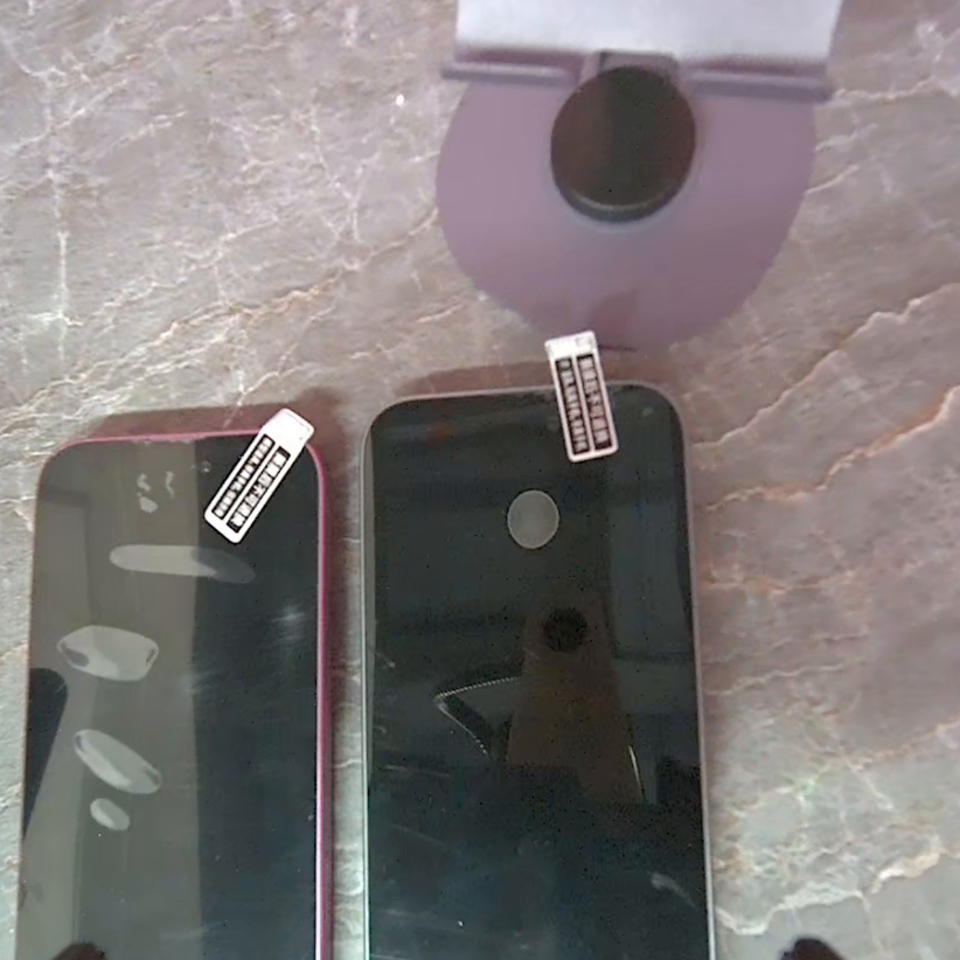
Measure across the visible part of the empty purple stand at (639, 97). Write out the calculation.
True size ≈ 8.0 cm
Edges: (468, 84), (812, 111)
Size in pixels = √((812 - 468)² + (111 - 84)²) = 345 px
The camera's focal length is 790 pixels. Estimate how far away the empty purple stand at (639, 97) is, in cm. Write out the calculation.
Distance from the camera = focal length × true size / size in pixels = 790 × 8.0 / 345 = 18.3 cm
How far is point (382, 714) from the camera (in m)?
0.170
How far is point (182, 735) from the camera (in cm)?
17.5
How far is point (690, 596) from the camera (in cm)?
16.2
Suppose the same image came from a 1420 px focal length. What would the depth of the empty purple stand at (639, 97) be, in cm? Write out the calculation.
Distance from the camera = focal length × true size / size in pixels = 1420 × 8.0 / 345 = 32.9 cm
